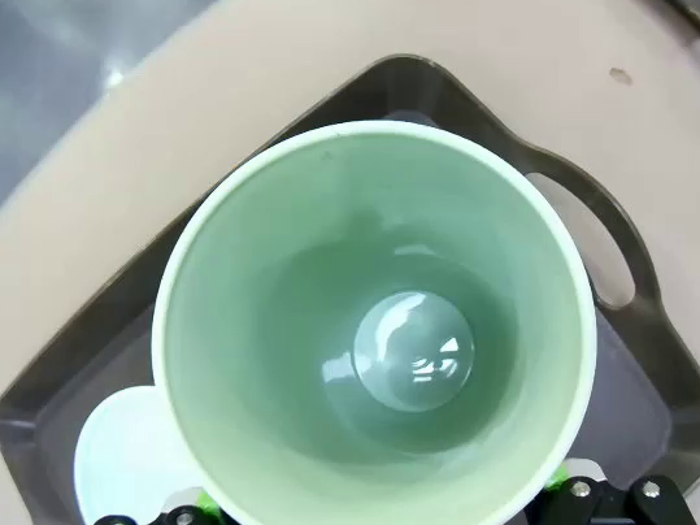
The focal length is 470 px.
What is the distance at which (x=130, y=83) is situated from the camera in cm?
29.7

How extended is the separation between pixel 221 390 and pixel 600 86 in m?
0.295

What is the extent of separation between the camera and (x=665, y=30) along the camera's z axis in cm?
27.3

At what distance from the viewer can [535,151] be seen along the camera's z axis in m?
0.251

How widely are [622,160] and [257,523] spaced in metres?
0.283

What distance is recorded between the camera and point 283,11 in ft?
0.978

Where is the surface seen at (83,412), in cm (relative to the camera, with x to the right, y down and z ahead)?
(-16.3, 9.2, 24.7)

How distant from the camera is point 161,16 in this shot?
1.353 metres

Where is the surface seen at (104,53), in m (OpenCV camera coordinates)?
(-0.840, -0.717, 1.356)

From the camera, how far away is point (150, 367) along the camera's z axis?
9.77 inches

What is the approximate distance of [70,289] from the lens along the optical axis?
0.880 feet

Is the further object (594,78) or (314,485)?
(594,78)

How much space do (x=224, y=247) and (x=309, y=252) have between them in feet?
0.107

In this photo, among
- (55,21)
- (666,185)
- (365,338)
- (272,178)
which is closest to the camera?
(272,178)

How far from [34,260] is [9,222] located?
1.75 inches

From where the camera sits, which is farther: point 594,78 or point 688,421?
point 594,78

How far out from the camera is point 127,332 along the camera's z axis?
0.255m

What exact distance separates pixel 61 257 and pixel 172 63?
0.508ft

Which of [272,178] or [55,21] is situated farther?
[55,21]

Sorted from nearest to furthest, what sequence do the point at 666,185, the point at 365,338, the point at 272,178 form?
the point at 272,178 → the point at 365,338 → the point at 666,185

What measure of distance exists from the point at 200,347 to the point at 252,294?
0.023 m

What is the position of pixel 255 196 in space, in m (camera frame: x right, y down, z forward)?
(-0.021, -0.015, 0.103)

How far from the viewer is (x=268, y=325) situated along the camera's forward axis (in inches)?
5.33
